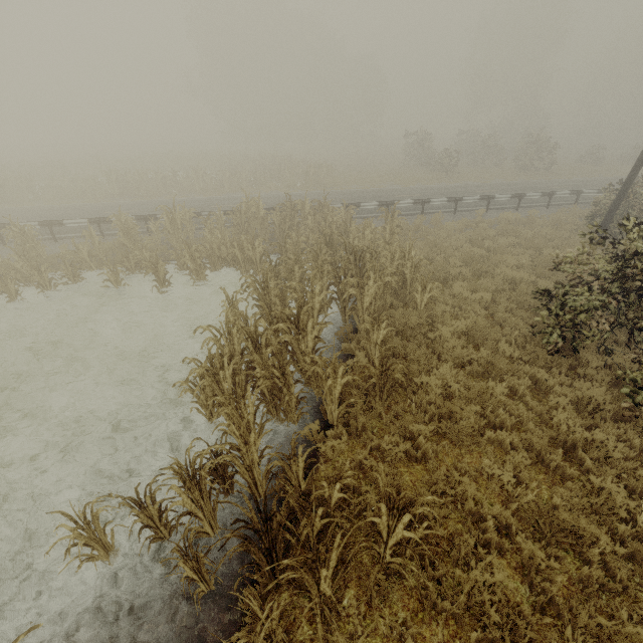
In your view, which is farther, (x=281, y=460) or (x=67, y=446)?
(x=67, y=446)

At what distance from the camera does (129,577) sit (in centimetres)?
431

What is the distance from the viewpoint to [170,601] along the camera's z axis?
404cm

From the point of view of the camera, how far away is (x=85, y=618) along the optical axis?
13.0ft

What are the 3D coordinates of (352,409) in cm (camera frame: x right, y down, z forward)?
(56, 159, 583)

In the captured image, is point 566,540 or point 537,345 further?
point 537,345

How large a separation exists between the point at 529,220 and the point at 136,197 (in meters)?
25.0

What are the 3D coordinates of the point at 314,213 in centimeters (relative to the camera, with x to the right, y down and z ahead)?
(-28, -462, 1375)

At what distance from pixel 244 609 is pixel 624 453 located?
245 inches

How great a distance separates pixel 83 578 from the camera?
436 cm

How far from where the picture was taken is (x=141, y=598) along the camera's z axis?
4098 millimetres

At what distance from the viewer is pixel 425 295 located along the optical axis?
8.25 meters

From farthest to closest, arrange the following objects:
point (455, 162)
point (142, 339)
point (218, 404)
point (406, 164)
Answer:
point (406, 164) → point (455, 162) → point (142, 339) → point (218, 404)

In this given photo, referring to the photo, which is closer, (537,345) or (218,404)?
(218,404)

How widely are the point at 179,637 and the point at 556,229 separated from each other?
18489 mm

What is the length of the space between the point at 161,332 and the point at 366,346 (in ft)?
21.0

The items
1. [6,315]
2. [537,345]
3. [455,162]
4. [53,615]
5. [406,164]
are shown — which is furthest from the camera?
[406,164]

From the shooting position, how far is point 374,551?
4.00m

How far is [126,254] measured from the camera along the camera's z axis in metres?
12.9

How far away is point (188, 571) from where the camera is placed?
3.62 meters
